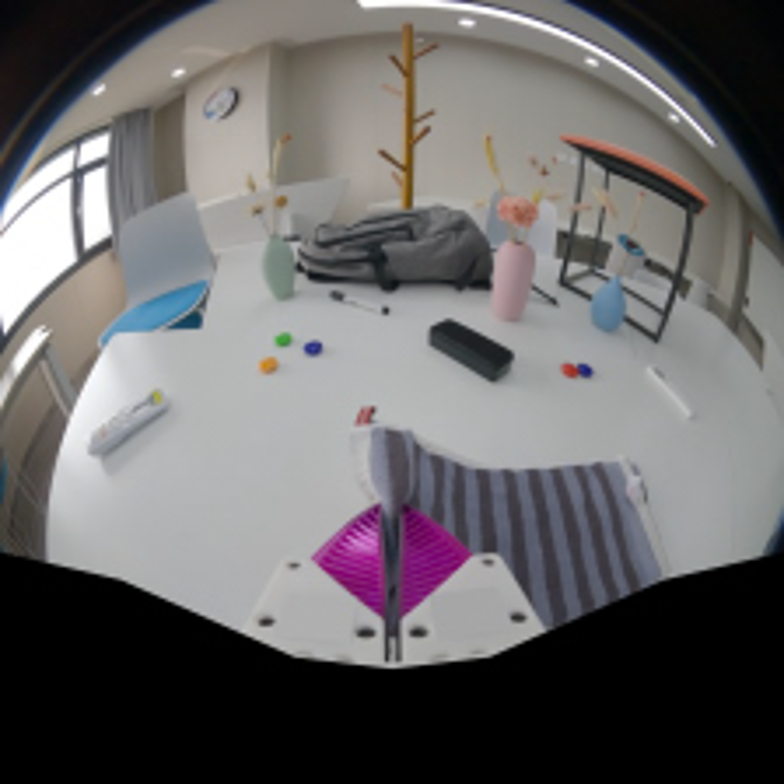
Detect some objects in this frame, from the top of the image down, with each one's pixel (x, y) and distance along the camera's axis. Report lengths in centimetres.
- gray backpack: [439, 243], 60.6 cm
- blue chair: [166, 253], 83.8 cm
- green vase: [278, 260], 56.6 cm
- pink vase: [512, 264], 48.8 cm
- blue vase: [610, 302], 52.0 cm
- black rectangular case: [484, 355], 41.3 cm

